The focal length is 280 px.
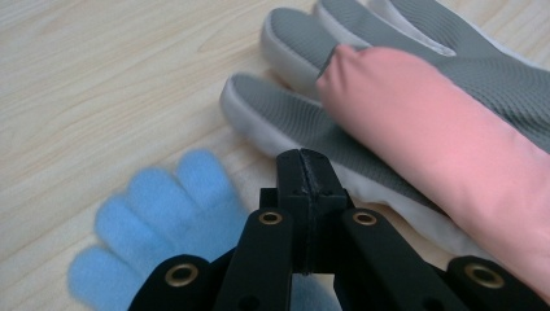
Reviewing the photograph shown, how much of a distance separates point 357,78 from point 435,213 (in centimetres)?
4.9

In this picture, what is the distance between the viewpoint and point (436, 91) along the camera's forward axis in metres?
0.080

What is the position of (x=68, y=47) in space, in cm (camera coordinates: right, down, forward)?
(-12.1, -6.4, 16.3)

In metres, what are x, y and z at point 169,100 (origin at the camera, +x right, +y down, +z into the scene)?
(-0.055, -0.029, 0.146)

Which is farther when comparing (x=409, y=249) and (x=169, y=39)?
(x=169, y=39)

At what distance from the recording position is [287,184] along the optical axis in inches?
3.21

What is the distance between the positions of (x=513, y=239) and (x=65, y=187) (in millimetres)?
170

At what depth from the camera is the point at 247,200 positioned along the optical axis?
0.112m

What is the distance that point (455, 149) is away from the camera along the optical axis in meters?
0.077

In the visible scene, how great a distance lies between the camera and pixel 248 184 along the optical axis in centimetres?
12.7

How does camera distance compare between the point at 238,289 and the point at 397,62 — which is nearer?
the point at 238,289

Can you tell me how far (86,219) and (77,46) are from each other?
106mm

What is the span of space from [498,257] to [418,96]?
0.047 m

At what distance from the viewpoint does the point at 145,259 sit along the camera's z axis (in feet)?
0.308

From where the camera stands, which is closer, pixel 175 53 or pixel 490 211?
pixel 490 211

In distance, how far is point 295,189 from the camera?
7.9cm

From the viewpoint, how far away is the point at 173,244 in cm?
9.5
